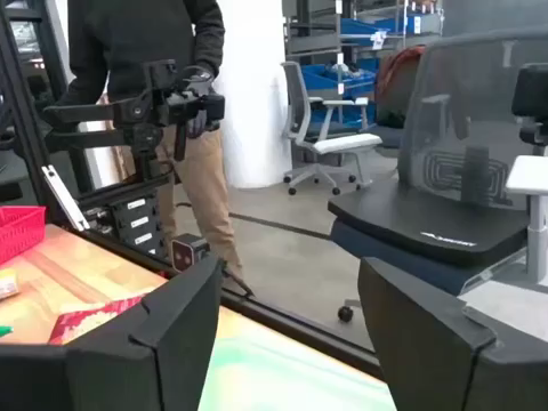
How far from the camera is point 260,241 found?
8.047 feet

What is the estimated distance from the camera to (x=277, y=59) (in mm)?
3454

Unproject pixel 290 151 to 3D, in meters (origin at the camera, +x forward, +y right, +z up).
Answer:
(3.706, 0.159, 0.539)

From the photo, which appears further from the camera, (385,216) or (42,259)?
(385,216)

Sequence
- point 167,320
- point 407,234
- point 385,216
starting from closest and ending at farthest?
point 167,320 → point 407,234 → point 385,216

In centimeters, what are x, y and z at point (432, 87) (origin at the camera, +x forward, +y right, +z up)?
(131.5, 54.9, 41.2)

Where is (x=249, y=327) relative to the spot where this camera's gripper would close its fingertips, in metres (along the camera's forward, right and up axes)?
(0.268, -0.030, -0.105)

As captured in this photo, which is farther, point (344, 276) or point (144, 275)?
point (344, 276)

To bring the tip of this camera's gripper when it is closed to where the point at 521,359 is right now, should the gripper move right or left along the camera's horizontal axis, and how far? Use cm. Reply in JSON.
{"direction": "right", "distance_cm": 3.1}

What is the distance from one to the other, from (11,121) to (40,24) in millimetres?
3271

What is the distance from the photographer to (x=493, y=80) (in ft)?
3.752

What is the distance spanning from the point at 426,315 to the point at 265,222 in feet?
8.815

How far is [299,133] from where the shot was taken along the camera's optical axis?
3.181 m

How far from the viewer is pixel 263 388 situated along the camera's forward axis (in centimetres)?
30.2

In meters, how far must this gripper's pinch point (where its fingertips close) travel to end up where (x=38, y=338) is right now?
0.393

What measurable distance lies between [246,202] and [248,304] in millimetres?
2766

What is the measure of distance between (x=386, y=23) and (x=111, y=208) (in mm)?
4614

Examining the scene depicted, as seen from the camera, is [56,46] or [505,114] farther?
[56,46]

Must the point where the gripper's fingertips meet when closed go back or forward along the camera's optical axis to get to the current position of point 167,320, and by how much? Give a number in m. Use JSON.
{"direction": "back", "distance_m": 0.044}

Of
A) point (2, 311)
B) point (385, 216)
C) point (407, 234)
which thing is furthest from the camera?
point (385, 216)

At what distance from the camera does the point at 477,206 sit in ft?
3.942

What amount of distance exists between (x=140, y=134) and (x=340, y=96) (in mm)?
3111

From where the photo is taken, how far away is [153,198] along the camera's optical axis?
0.888 m

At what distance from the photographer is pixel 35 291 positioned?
1.548 feet

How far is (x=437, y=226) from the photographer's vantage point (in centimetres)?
107.3

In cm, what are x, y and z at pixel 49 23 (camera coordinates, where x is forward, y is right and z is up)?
(311.7, -196.4, 159.5)

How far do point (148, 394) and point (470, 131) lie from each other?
1355 mm
